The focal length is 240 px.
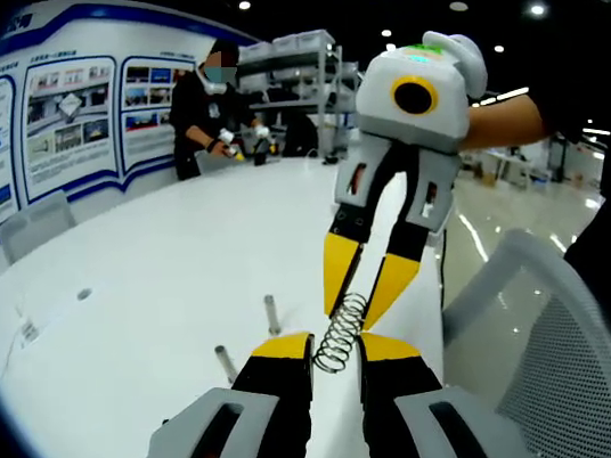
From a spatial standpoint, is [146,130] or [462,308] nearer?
[462,308]

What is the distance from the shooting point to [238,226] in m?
0.612

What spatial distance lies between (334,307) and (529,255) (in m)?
0.237

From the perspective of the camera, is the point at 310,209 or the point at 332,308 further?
the point at 310,209

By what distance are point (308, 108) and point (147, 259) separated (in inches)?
93.42

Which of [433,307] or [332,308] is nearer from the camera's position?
[332,308]

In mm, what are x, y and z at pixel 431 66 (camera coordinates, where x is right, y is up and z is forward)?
(67, 90, 97)

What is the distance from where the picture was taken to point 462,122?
0.381 feet

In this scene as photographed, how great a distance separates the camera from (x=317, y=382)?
0.730 feet

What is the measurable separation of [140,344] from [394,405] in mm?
340

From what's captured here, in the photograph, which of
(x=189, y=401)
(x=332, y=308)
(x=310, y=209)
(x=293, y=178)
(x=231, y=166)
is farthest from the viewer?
(x=231, y=166)

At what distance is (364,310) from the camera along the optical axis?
0.130 m

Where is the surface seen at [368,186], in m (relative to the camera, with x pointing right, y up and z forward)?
(0.040, 0.027, 0.149)

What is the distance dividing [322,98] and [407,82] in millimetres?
2131

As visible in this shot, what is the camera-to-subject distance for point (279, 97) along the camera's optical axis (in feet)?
7.245

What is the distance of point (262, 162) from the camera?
149.9cm

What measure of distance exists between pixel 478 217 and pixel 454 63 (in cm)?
320.1

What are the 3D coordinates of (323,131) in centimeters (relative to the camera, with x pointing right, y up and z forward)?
(14.8, 88.2, 206.0)

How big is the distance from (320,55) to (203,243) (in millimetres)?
2150

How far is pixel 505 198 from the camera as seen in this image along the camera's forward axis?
3.184 m

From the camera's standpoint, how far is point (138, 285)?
0.369m

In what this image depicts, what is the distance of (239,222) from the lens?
2.067 ft

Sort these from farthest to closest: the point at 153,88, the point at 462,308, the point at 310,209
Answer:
the point at 153,88 > the point at 310,209 > the point at 462,308
